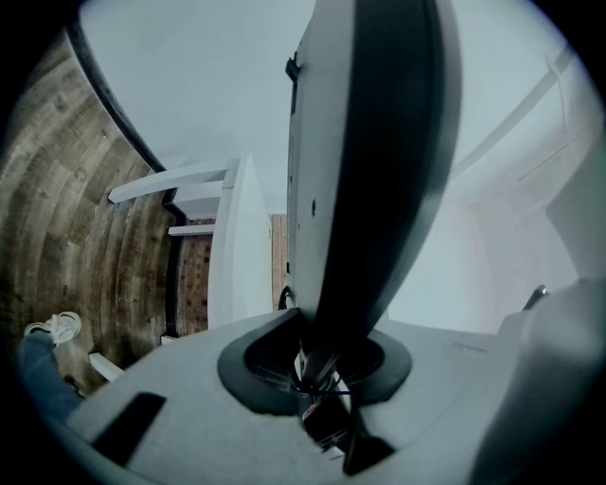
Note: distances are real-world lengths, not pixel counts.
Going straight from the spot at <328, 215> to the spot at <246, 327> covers 8cm.
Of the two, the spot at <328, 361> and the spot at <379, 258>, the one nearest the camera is the spot at <379, 258>.
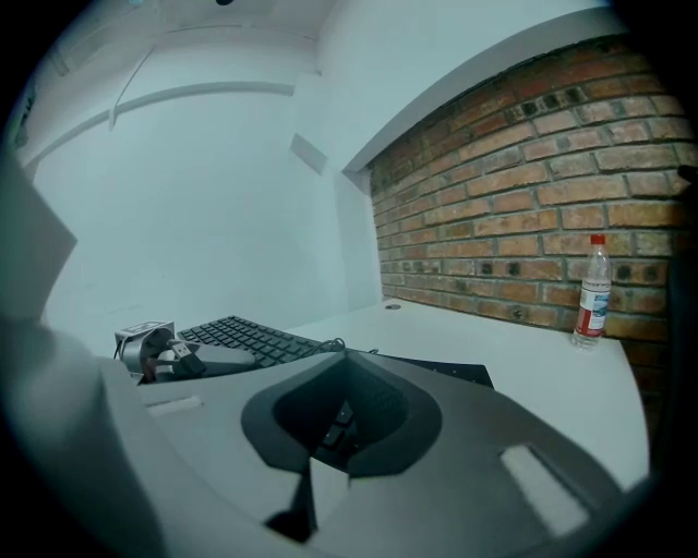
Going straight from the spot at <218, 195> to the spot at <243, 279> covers 32cm.
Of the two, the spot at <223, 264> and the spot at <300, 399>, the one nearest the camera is the spot at <300, 399>.
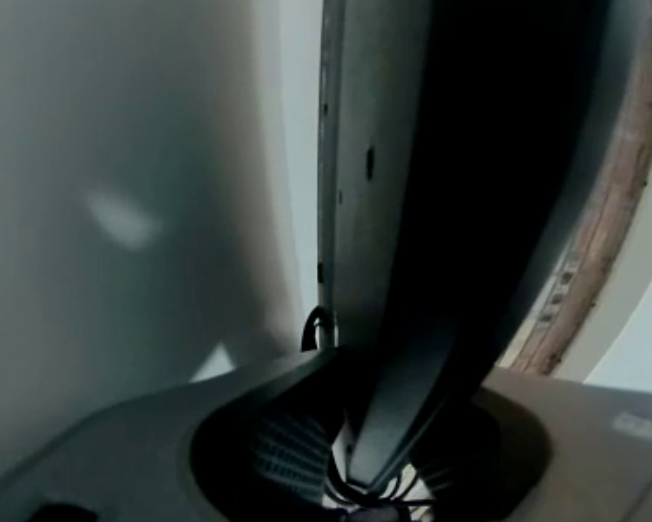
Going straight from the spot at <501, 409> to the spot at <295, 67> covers 26cm.
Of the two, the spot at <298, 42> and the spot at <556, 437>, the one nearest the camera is the spot at <556, 437>.
